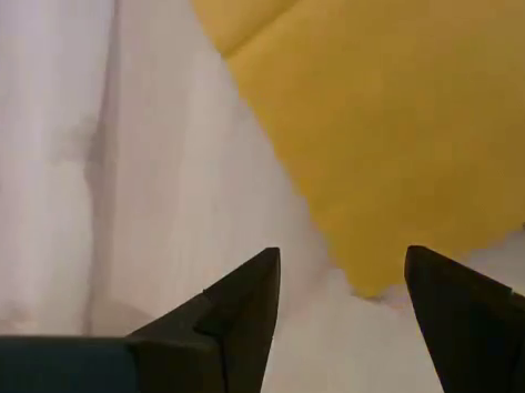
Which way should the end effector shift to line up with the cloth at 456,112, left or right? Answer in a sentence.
With the gripper as reference, the cloth at 456,112 sits to the right.

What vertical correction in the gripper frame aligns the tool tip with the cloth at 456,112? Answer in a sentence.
The gripper's vertical error to the cloth at 456,112, expressed in its own frame, is 4.3 cm up.

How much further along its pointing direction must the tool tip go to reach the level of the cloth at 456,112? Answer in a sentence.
The approach-axis offset between the TCP and the cloth at 456,112 is 2.8 cm.

